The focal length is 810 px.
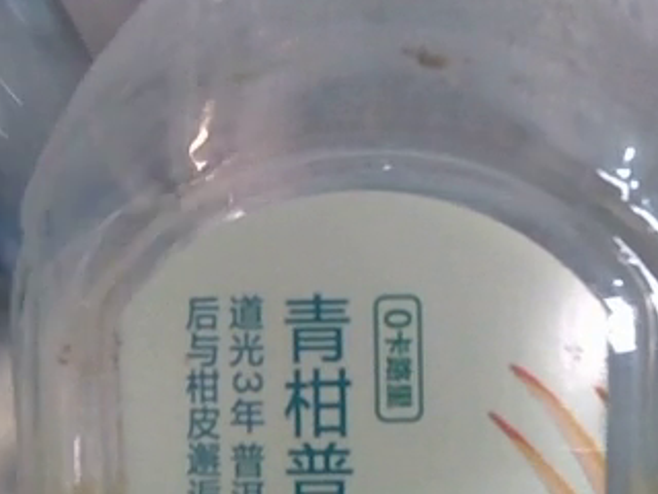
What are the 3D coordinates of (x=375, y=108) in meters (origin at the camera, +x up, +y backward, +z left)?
(0.010, -0.060, -0.004)

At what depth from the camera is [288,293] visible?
0.182ft

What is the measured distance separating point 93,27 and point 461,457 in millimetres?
323

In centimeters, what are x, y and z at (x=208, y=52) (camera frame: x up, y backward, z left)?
(1.5, -6.2, 0.9)

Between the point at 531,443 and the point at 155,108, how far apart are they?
0.119 ft

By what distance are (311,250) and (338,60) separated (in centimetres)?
1.6

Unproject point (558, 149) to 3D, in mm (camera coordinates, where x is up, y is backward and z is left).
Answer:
(7, -61, -18)

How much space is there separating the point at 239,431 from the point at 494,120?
2.9 centimetres

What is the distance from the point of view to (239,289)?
56 millimetres

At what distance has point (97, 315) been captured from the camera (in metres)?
0.06

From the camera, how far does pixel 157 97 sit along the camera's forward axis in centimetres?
6.1

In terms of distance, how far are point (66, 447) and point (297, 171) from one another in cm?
2.5

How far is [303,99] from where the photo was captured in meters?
0.06

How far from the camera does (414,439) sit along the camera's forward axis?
0.05 m

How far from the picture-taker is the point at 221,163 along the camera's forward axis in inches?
2.30

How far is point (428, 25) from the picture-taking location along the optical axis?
0.06 meters

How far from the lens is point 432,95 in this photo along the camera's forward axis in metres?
0.06
